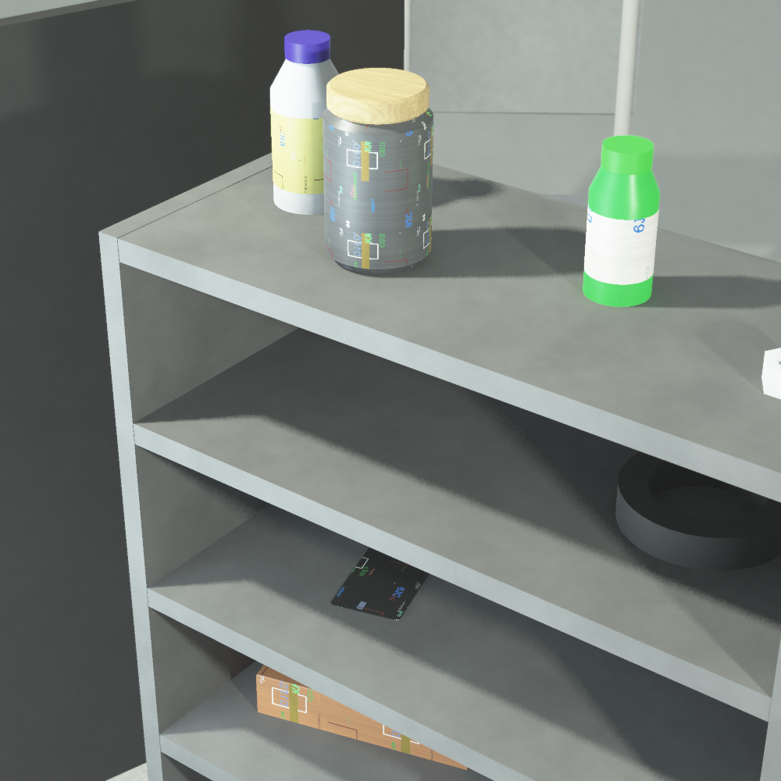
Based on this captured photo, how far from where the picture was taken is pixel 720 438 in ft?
2.96

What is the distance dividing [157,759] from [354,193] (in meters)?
0.53

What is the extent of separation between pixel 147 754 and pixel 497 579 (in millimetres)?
445

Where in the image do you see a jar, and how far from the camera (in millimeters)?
(378, 169), 1033 millimeters

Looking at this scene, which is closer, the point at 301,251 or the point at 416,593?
the point at 301,251

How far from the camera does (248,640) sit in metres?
1.21

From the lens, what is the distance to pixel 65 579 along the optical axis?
174.0cm

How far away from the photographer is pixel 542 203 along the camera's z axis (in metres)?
1.17

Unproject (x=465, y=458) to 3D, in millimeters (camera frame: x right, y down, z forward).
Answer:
(51, 46, 1150)

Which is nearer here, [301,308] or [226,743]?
[301,308]

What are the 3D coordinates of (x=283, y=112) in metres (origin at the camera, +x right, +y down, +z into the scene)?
(-0.070, -0.183, 1.123)

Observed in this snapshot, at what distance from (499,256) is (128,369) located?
269mm

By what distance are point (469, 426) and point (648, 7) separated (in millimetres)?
4572

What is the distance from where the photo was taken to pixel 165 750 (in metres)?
1.33

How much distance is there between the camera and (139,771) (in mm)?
1522

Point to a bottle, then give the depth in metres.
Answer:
(301,122), 1.121 metres

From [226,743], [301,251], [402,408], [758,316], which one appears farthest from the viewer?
[226,743]

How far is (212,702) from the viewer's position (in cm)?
136.2

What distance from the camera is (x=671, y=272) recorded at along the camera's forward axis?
3.533 ft
